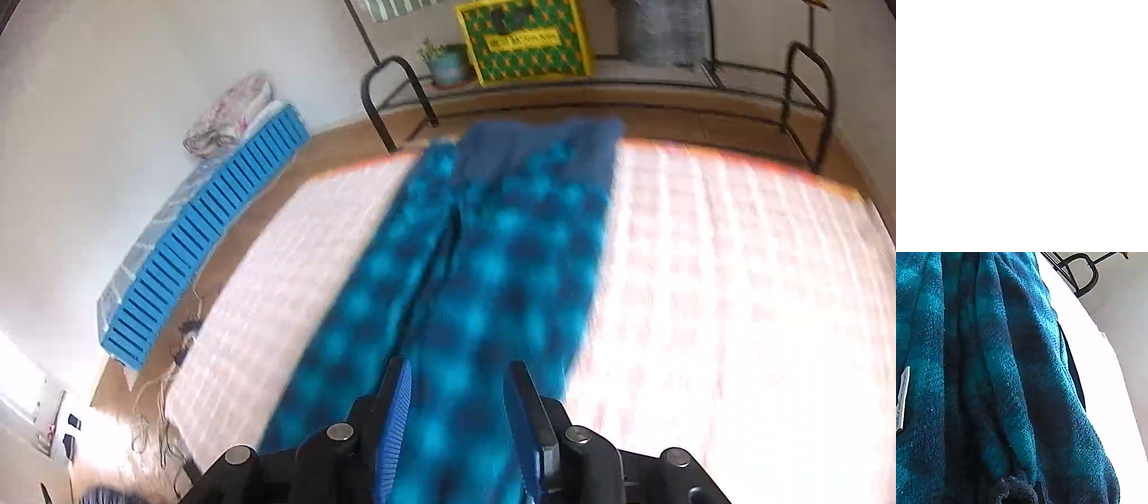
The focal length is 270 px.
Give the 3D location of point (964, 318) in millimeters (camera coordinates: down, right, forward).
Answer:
(-37, -35, 161)

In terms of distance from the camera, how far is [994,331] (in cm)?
14.8

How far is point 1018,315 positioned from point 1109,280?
67.45 inches

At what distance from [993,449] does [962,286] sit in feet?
0.41

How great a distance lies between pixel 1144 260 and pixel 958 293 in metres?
1.76

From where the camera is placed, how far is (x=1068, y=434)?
0.14 m

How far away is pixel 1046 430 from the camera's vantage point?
14.1cm

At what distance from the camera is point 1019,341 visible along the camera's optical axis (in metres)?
0.17

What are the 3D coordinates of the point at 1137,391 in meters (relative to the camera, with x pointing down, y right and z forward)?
(0.054, 0.578, 1.280)

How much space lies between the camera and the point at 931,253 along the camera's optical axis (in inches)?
6.78

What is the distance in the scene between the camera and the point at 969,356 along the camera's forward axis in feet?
0.47

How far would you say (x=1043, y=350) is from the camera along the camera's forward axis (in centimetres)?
16.4

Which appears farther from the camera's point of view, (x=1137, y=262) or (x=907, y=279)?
(x=1137, y=262)

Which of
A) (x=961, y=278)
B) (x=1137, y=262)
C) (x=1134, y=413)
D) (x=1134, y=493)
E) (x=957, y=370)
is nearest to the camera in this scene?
(x=957, y=370)

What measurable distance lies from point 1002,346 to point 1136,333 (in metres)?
1.43

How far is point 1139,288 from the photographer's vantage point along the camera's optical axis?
4.892 feet

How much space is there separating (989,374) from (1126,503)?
35.9 centimetres

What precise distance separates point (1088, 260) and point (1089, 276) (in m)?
0.09

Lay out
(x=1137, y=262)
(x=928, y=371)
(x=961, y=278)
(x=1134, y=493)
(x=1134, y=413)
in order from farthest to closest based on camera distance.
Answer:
(x=1137, y=262), (x=1134, y=413), (x=1134, y=493), (x=961, y=278), (x=928, y=371)

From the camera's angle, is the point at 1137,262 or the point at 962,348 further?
the point at 1137,262

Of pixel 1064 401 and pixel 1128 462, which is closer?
pixel 1064 401

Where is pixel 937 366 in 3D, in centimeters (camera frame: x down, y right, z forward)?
(-0.6, -3.7, 11.6)

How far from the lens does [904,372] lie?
0.11m
